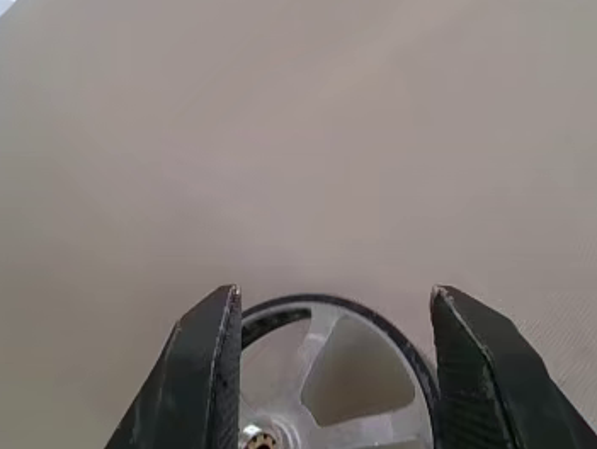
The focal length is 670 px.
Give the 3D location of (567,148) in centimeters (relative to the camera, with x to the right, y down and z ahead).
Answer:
(6.5, -1.9, 16.7)

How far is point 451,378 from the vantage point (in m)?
0.092

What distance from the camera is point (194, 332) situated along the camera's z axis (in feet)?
0.287

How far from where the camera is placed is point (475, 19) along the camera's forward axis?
0.207 m

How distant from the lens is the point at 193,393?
0.076 metres

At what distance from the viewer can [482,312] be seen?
3.68 inches

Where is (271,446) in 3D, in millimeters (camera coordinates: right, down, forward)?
(-6, 47, 145)

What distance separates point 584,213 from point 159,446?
0.121 metres

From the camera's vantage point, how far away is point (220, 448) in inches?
2.90

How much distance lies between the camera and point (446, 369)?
0.095 meters

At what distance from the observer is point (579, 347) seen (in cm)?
14.5

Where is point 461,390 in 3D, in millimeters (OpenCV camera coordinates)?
(21, 21, 87)

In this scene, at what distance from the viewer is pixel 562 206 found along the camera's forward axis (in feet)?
0.528
